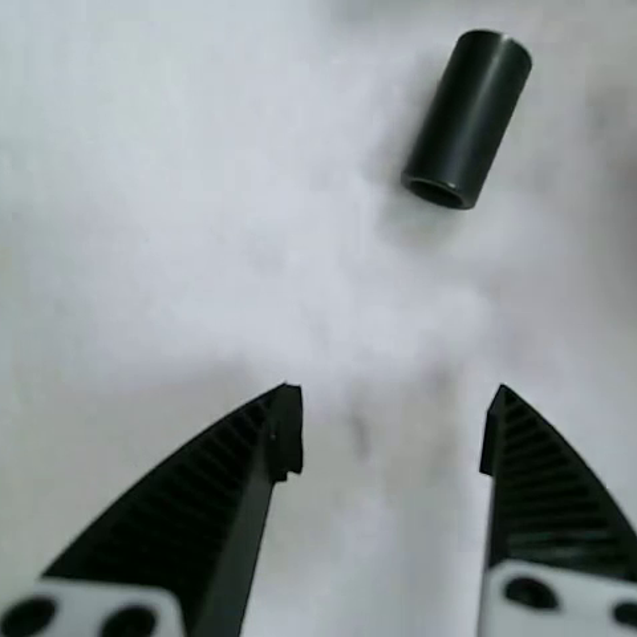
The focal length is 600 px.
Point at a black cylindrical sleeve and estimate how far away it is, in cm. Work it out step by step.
Position in the image: (466, 120)
Edge pixels: (431, 103), (504, 133)
Apparent size = √((504 - 431)² + (133 - 103)²) = 79 px
True size ≈ 1.7 cm
Distance from the camera = focal length · true size / apparent size = 600 · 1.7 / 79 = 12.9 cm
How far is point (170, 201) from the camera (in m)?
0.15
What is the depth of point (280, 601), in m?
0.14
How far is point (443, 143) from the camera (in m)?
0.13
